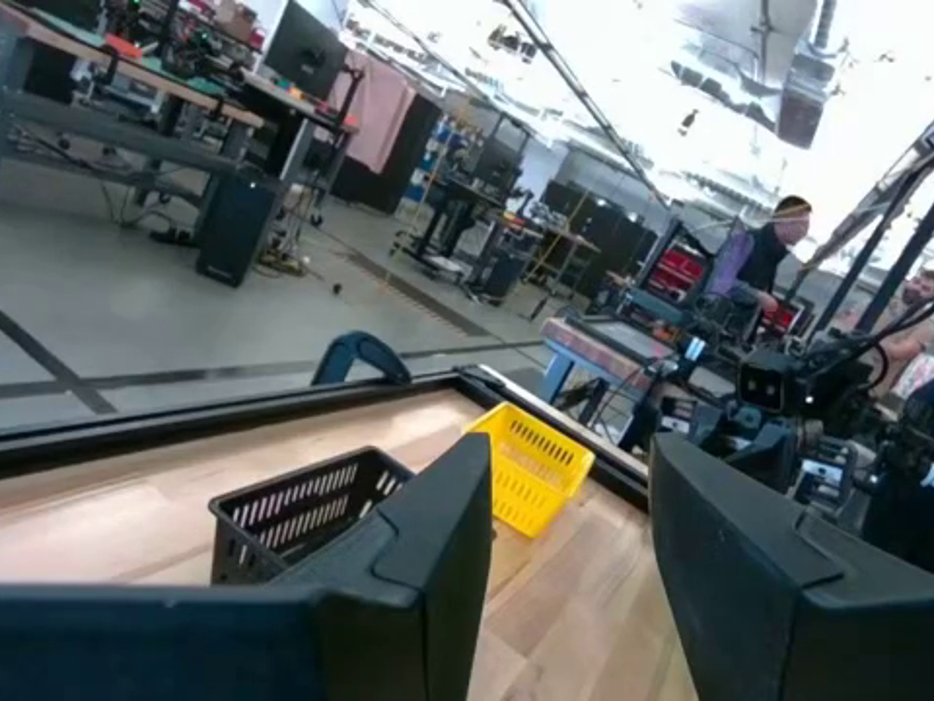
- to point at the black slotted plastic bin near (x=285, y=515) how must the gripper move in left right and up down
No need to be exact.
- Left 0.15 m; down 0.16 m.
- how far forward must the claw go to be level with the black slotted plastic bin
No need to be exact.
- 0.22 m.
